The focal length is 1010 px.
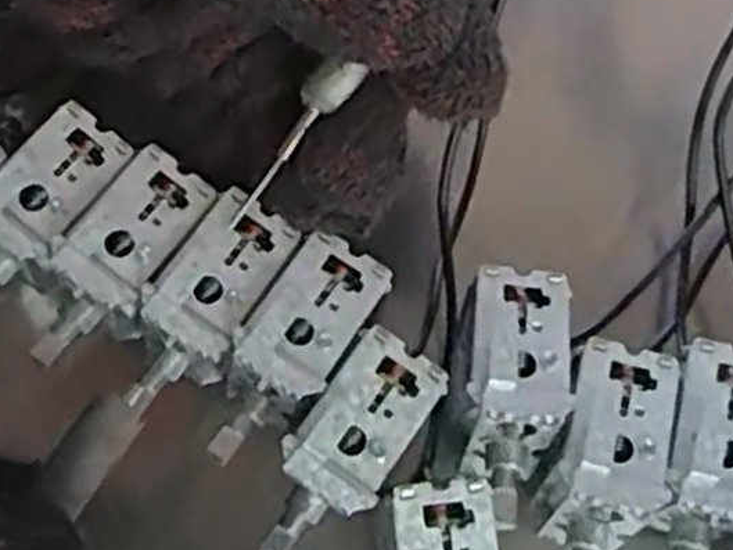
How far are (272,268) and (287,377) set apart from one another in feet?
0.095

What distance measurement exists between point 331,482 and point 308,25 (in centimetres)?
9.9

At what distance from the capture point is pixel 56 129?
24.2 cm

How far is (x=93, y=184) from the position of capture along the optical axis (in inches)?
9.42

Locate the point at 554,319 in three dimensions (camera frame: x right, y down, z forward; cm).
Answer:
(4.3, 1.0, 23.1)

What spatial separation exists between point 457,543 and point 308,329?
0.057m

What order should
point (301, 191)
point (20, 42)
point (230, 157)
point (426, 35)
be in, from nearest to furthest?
1. point (426, 35)
2. point (301, 191)
3. point (230, 157)
4. point (20, 42)

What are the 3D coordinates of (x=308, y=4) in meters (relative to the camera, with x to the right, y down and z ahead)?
(-0.012, -0.056, 0.210)

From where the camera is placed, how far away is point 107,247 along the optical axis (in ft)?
0.763

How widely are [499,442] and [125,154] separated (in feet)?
0.368

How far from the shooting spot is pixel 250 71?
247mm

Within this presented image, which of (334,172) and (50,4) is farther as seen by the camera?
(50,4)

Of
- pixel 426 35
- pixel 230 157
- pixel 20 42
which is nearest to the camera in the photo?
pixel 426 35

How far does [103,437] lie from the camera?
214 millimetres

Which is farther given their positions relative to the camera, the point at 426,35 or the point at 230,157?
the point at 230,157

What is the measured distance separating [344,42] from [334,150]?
0.024 meters

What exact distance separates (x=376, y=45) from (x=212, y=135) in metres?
0.062

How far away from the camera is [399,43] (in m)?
0.209

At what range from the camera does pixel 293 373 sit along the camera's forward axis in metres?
0.220

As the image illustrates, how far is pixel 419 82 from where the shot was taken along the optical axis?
0.220 meters

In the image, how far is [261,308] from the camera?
22.3 centimetres

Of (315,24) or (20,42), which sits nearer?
(315,24)

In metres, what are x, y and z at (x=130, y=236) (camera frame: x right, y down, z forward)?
(-0.055, -0.009, 0.234)
